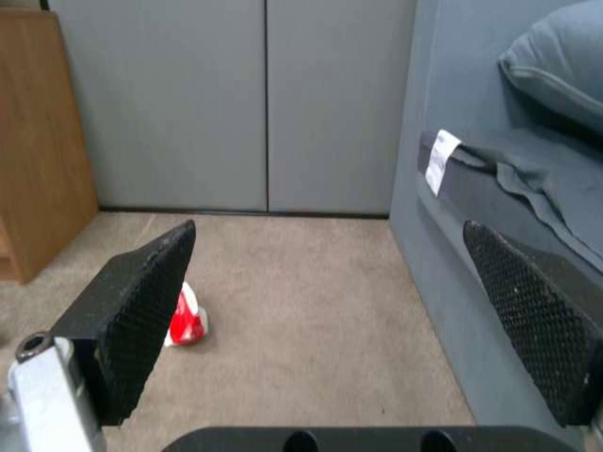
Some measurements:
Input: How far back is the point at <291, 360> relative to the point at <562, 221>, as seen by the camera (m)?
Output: About 0.263 m
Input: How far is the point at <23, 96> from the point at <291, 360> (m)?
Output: About 0.769 m
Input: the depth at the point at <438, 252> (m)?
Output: About 0.634 m
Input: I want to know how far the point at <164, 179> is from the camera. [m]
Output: About 1.041 m
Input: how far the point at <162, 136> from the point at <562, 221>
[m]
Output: About 1.007 m
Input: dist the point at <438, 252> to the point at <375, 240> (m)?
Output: About 0.359 m
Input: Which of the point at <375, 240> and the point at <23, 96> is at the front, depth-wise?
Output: The point at <23, 96>
